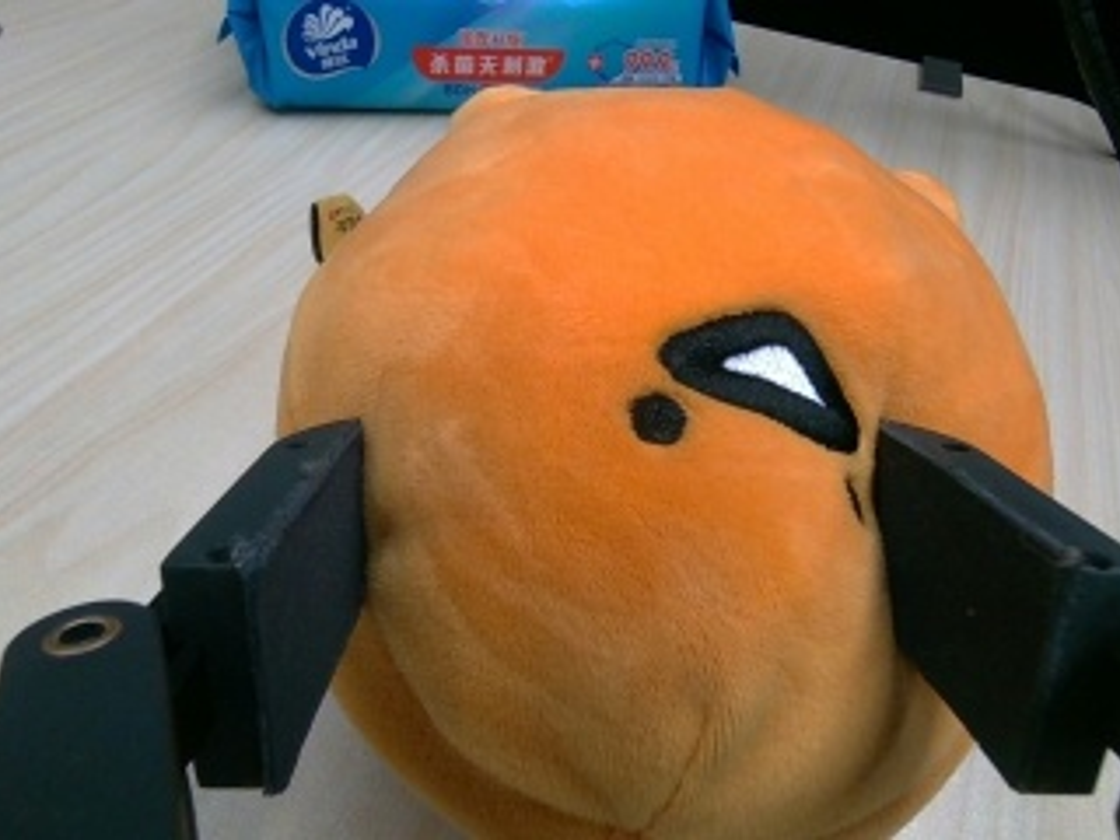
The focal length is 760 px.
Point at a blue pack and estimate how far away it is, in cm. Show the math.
Pixel: (488, 43)
Endpoints: (243, 56), (736, 56)
Apparent size = 736 - 243 = 493 px
Real size: about 20.4 cm
Depth = focal length * real size / apparent size = 760 * 20.4 / 493 = 31.4 cm
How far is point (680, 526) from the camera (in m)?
0.07
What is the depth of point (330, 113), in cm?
31.6
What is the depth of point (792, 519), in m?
0.08
